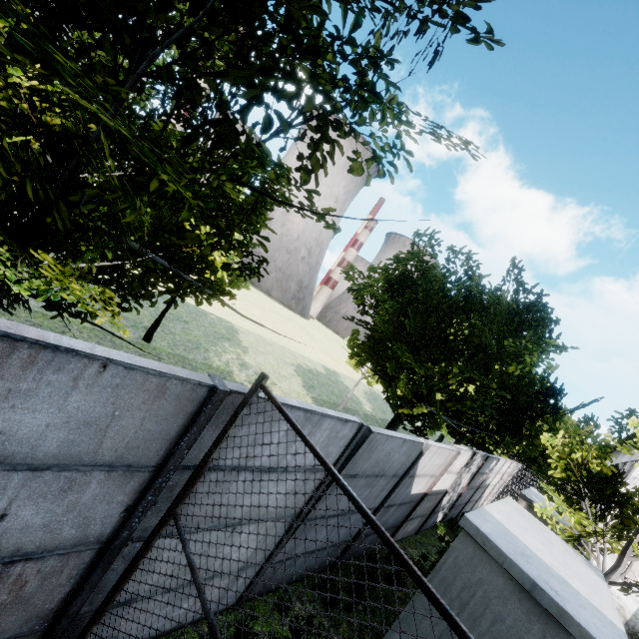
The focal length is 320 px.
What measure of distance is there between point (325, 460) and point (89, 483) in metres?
1.96

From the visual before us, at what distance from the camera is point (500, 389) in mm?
10266

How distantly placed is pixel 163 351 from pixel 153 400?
35.6 ft

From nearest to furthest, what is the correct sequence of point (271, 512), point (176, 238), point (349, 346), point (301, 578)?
point (176, 238), point (271, 512), point (301, 578), point (349, 346)

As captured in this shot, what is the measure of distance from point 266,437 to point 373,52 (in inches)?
156

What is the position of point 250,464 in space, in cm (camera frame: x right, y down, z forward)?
(-83, 173, 380)

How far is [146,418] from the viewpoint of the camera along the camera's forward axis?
266cm

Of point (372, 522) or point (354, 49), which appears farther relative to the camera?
point (354, 49)

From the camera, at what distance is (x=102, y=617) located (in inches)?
125

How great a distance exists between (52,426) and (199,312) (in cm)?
2017

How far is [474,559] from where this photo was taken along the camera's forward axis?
15.8 feet

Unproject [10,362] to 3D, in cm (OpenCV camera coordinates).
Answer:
(-186, 26, 192)

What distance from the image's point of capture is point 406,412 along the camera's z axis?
1195cm

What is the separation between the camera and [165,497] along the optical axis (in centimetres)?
320

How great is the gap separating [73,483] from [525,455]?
1155 inches

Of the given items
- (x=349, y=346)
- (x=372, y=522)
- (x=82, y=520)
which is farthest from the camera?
(x=349, y=346)

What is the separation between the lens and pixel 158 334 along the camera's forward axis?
1357 centimetres

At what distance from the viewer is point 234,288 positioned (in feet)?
42.4

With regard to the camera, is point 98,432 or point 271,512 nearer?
point 98,432

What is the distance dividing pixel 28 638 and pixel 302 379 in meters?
19.3

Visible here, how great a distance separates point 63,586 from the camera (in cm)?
292

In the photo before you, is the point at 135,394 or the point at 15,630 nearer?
the point at 135,394

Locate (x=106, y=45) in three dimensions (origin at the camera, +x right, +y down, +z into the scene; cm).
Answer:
(-223, -286, 334)
